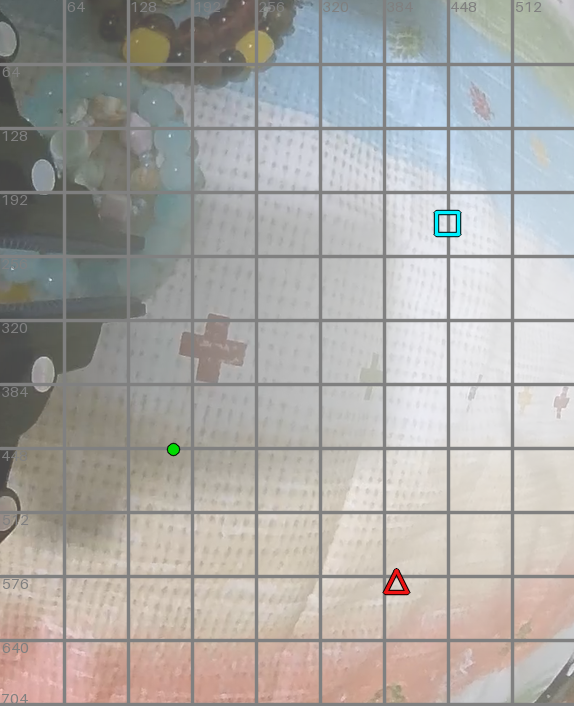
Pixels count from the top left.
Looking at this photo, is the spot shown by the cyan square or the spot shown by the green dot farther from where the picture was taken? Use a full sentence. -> Depth comparison of the spot shown by the cyan square and the spot shown by the green dot: the farther is the spot shown by the cyan square.
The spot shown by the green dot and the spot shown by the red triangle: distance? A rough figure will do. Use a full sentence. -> The real-world distance between the spot shown by the green dot and the spot shown by the red triangle is approximately 12 centimetres.
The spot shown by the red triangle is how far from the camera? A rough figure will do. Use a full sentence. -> From the lens, the spot shown by the red triangle is about 18 centimetres away.
